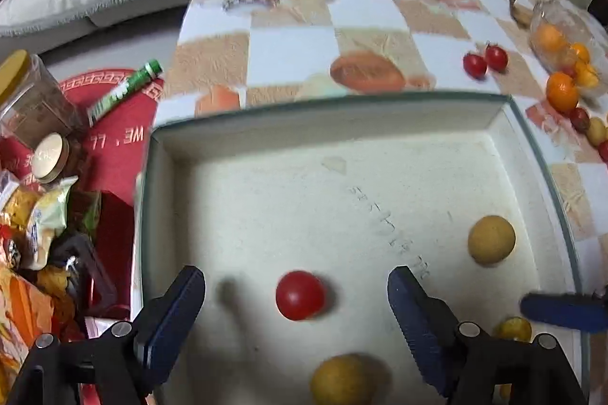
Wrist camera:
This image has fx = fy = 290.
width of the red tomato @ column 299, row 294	0.9 inches
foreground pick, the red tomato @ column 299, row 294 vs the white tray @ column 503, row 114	The red tomato
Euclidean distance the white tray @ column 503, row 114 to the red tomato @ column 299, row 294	6.4 inches
